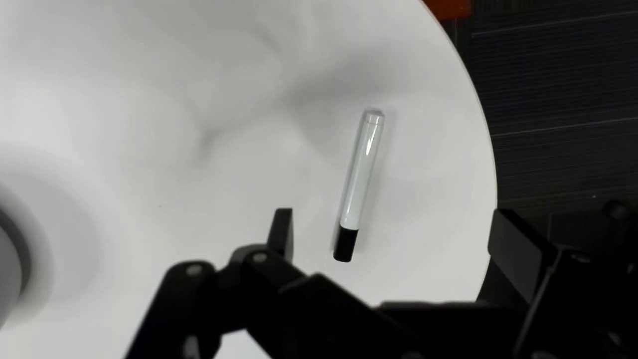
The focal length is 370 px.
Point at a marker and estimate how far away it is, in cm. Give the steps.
Location: (371, 126)
Opposite edges: (341, 260), (375, 110)
Apparent size = sqrt((375 - 341)^2 + (260 - 110)^2) = 154 px
Actual size: about 14.4 cm
Distance = focal length * actual size / apparent size = 370 * 14.4 / 154 = 34.6 cm
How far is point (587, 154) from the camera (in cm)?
112.1
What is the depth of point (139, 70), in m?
0.304
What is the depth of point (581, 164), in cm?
113.2
